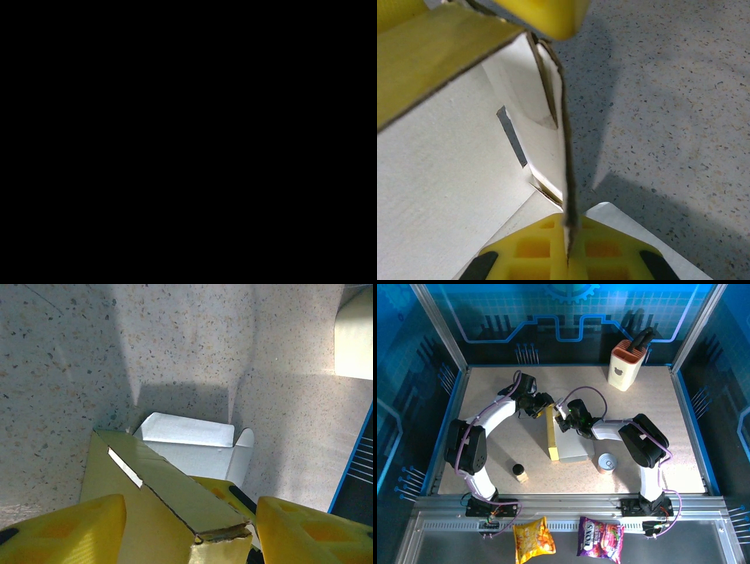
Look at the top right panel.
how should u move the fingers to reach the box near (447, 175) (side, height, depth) left 0.048 meters, up 0.020 meters, forward 0.007 meters
